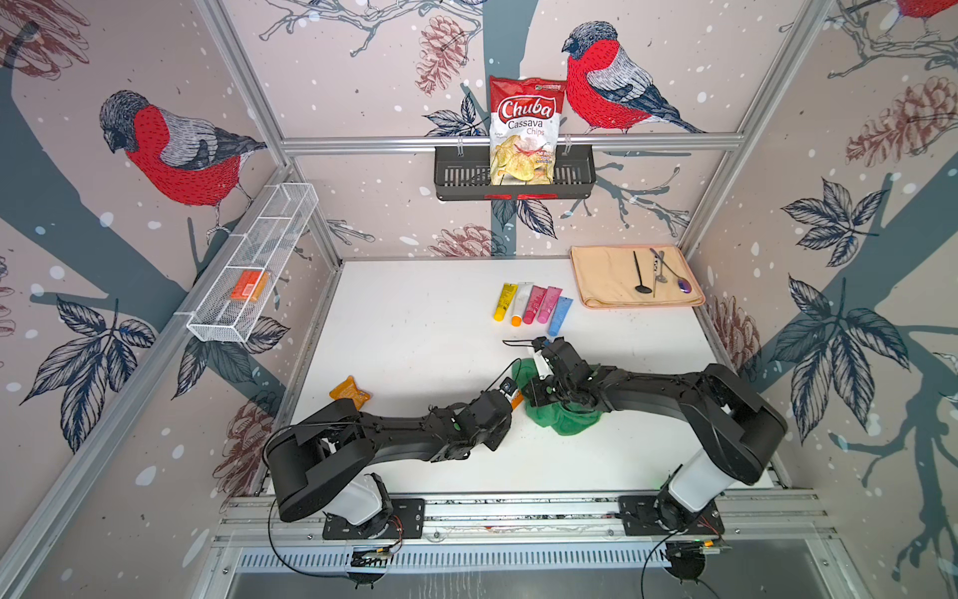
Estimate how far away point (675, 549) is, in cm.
71.7
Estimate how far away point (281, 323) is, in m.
0.979
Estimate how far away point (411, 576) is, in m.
0.691
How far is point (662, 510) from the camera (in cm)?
66.7
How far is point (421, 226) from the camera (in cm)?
119.1
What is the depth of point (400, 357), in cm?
99.0
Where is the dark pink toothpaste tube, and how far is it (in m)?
(537, 293), 1.124 m
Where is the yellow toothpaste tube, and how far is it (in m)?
(508, 292), 1.127 m
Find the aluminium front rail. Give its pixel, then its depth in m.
(750, 515), 0.760 m
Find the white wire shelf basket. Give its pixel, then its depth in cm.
(283, 214), 91.4 cm
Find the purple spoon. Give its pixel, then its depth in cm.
(685, 287), 114.8 cm
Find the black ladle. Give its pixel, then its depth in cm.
(641, 288), 113.5 cm
